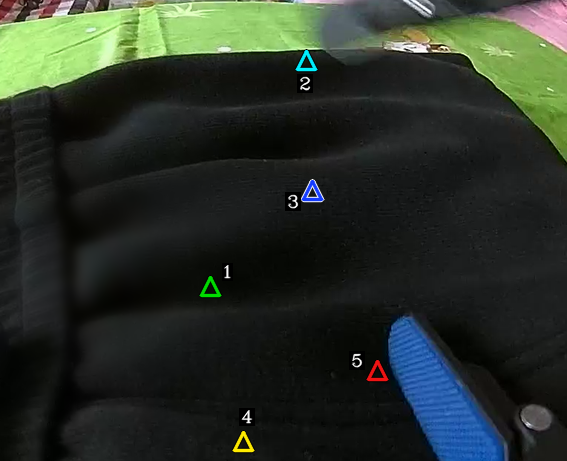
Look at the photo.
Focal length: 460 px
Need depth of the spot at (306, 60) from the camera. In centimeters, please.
21.8
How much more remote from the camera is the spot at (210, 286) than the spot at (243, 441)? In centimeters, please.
3.1
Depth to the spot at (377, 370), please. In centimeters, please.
11.7
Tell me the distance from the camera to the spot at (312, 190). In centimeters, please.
15.8
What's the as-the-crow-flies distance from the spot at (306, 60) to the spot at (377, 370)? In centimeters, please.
15.8
